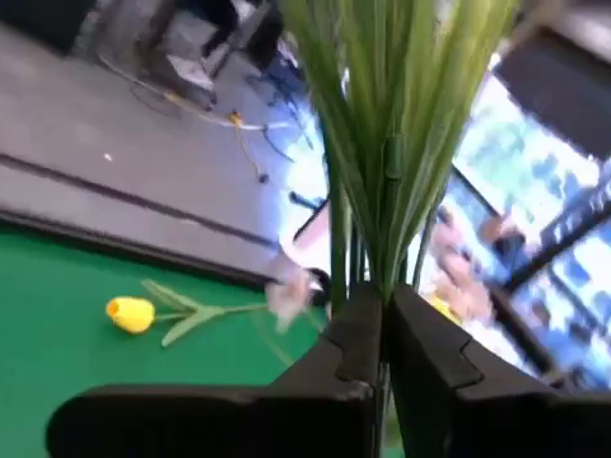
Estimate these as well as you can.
90 inches: is the spot at pixel 584,28 farther than that from the camera?
yes

Looking at this photo, what's the depth of the spot at pixel 570,37 (inches)?
Estimated at 117.9 inches.

Find the distance between the spot at pixel 460,435 and the camera. Answer in inches.
Roughly 2.0 inches.

distance from camera to the spot at pixel 368,346 (inches)?
2.8 inches or so.

